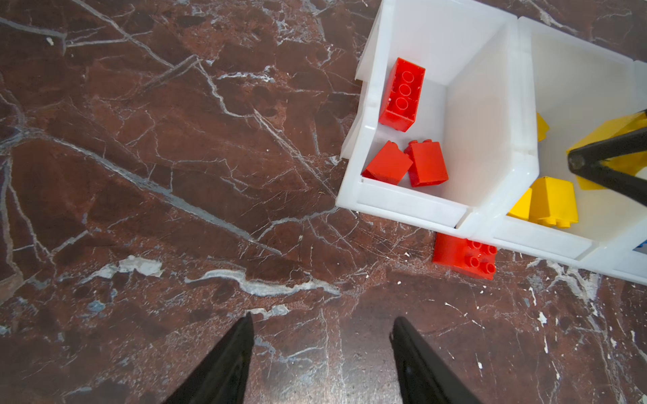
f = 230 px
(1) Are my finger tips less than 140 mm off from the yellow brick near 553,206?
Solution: No
